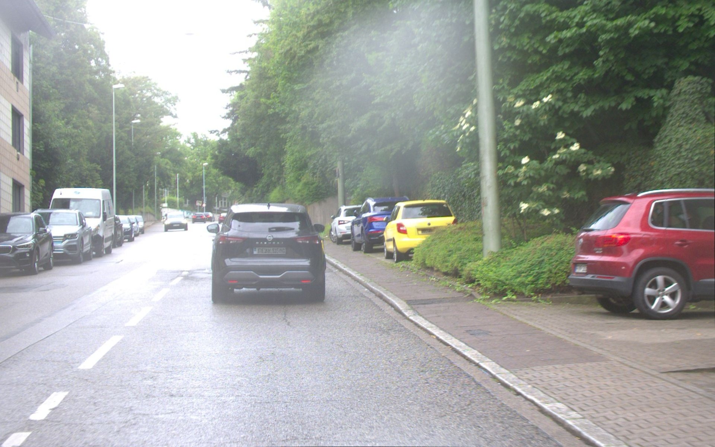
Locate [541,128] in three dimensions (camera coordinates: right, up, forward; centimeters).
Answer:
(308, 148, 2113)

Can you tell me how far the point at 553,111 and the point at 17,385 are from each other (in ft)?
38.4

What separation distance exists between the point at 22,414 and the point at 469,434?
133 inches

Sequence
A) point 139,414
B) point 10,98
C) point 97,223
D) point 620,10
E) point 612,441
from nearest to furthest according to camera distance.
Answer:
point 612,441 → point 139,414 → point 620,10 → point 97,223 → point 10,98

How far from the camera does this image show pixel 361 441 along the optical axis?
28.3 ft

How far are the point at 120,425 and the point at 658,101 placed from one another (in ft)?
43.1

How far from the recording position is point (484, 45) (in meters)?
21.9

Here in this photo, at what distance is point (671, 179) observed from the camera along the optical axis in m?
20.1

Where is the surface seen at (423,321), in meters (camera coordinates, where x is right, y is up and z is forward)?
(0.94, -1.40, 17.63)

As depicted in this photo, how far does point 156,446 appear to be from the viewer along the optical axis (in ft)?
27.4

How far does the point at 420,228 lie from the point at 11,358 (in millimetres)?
18145

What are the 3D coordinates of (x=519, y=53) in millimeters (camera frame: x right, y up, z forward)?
(2777, 2776, 21548)

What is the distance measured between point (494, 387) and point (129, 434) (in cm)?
366

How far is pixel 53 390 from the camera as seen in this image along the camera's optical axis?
10965 millimetres

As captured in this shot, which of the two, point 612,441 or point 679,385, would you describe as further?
point 679,385

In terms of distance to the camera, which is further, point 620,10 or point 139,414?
point 620,10

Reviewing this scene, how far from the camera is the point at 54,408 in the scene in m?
9.91

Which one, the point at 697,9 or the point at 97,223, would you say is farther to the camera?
the point at 97,223

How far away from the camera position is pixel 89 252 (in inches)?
1525

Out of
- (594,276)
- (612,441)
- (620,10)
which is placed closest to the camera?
(612,441)

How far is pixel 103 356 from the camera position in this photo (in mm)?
13355

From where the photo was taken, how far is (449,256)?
23864 millimetres

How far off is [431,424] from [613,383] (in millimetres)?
2148
